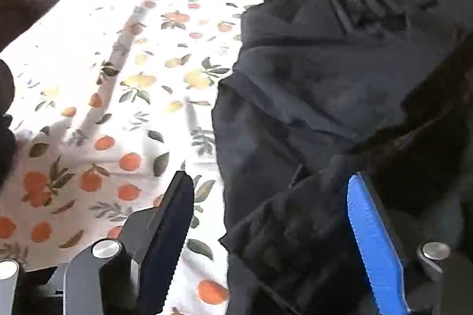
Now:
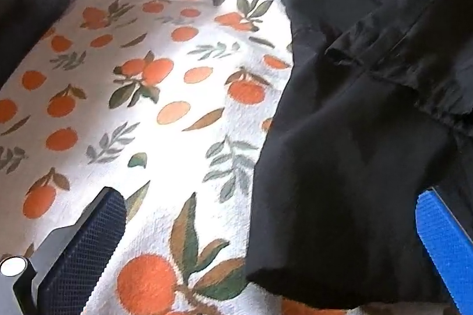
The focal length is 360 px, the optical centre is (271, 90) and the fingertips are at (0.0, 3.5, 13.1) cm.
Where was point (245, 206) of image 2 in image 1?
out of view
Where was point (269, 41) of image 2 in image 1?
[208, 247]
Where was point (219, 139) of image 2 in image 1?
out of view
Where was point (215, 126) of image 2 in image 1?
out of view
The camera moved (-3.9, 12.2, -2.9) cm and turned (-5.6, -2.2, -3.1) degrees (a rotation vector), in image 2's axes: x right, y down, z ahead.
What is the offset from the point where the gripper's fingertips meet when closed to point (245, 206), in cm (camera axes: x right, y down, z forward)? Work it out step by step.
Match in image 1: out of view, so can't triangulate
Depth ≈ 14.0 cm
Right of the camera ≈ -1.0 cm
Down from the camera ≈ 4.7 cm
From the fingertips = (right, down, depth) − fingertips = (-1.0, 4.7, 14.0) − (0.0, 3.5, 13.1) = (-1.0, 1.2, 0.9) cm
If I closed now, would that point be between the fingertips? maybe
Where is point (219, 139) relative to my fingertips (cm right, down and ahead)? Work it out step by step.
Match in image 1: out of view, so can't triangulate
Depth ≈ 16.9 cm
Right of the camera = (x − centre x) × depth ÷ focal length = (219 − 271) × 16.9 ÷ 360 = -2.4 cm
Down from the camera = (y − centre y) × depth ÷ focal length = (139 − 90) × 16.9 ÷ 360 = 2.3 cm
From the fingertips = (right, down, depth) − fingertips = (-2.4, 2.3, 16.9) − (0.0, 3.5, 13.1) = (-2.4, -1.2, 3.8) cm
If I closed now, would that point be between the fingertips? no
